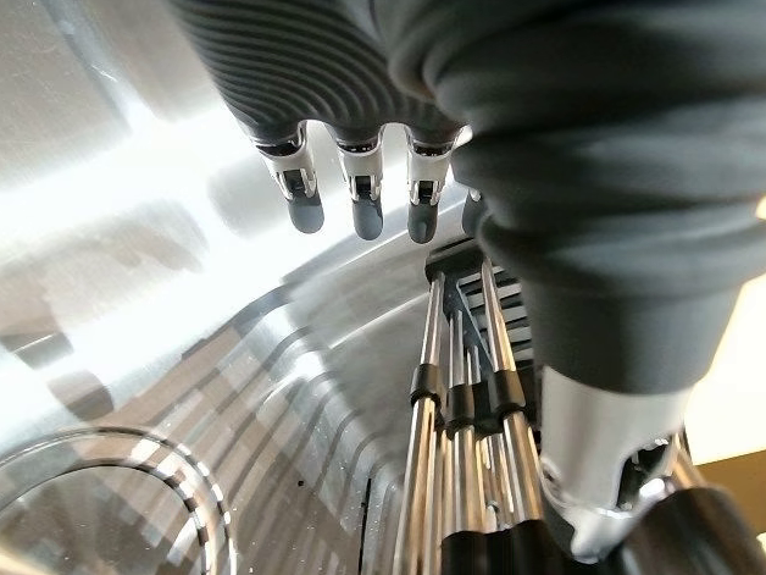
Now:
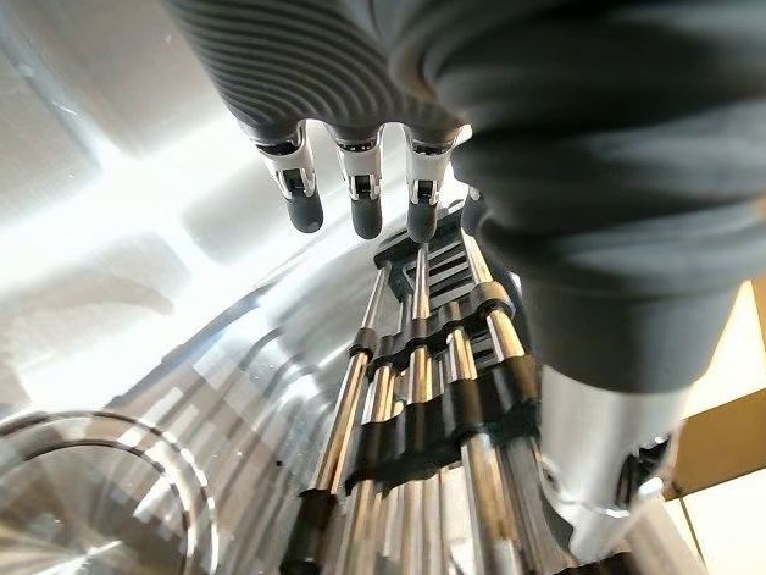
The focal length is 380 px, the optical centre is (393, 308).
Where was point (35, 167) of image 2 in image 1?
[68, 136]
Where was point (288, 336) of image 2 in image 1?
[312, 336]
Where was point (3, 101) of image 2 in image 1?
[38, 59]
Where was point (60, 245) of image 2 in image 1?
[88, 226]
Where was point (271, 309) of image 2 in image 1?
[298, 307]
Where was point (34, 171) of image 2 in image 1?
[66, 140]
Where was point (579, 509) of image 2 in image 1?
on the gripper
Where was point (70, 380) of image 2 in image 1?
[88, 377]
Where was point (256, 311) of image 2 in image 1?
[283, 308]
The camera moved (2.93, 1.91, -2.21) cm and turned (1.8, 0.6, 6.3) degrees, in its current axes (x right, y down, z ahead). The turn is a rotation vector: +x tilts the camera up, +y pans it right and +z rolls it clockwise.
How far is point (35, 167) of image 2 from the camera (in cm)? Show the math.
Same point in image 1: (68, 136)
Lens distortion: small
With the camera's turn undone = (68, 136) rotated by (-1.8, -0.6, -6.3) degrees = (49, 185)
Disparity in y = 185 − 167 = 18 px
Pixels from centre = 185 − 308 = -123 px
Depth = (focal length × move down − pixels from centre × move ahead) / disparity = (380 × 1.91 − (-123) × (-2.21)) / 18 = (725.8 − 271.83) / 18 = 453.97 / 18 = 25.2 cm
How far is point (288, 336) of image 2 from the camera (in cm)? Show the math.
Same point in image 1: (312, 336)
Lens distortion: small
With the camera's turn undone = (312, 336) rotated by (-1.8, -0.6, -6.3) degrees = (312, 357)
Disparity in x = 312 − 288 = 24 px
Pixels from centre = 312 − 393 = -81 px
Depth = (focal length × move right − pixels from centre × move ahead) / disparity = (380 × 2.93 − (-81) × (-2.21)) / 24 = (1113.4 − 179.01) / 24 = 934.39 / 24 = 38.9 cm
